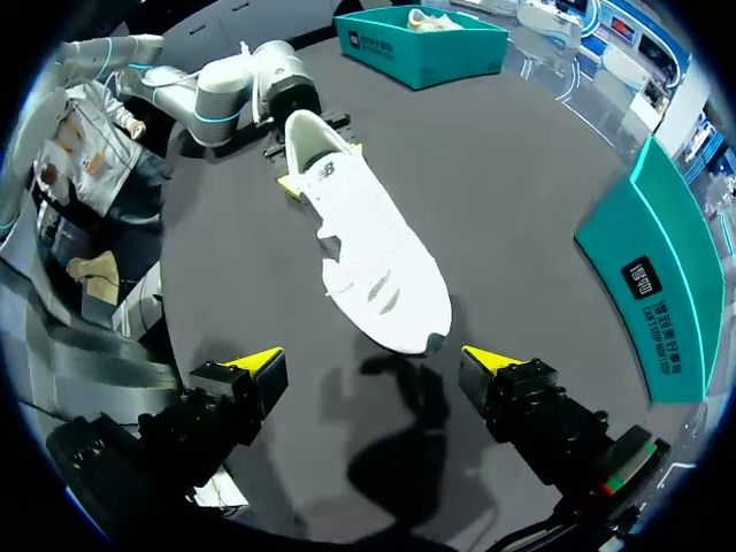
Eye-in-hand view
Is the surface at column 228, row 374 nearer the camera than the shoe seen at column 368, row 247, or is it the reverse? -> The surface at column 228, row 374 is closer.
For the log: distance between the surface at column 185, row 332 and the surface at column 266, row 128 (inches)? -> It comes to 16.7 in.
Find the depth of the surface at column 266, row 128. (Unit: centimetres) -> I'd say 42.3 cm.
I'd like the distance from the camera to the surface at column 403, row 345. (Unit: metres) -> Somewhere near 0.204 m.
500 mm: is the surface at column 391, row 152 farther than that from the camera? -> No
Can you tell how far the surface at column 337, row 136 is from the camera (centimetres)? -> Approximately 24.9 cm.
